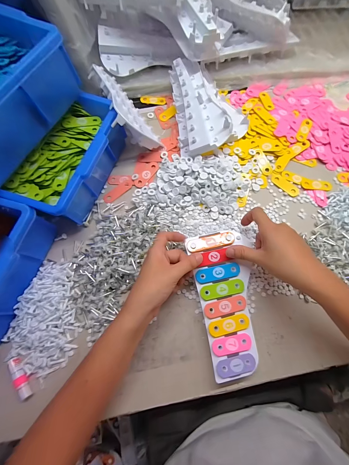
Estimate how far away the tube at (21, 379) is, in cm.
33.5
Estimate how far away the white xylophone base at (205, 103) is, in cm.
46.2
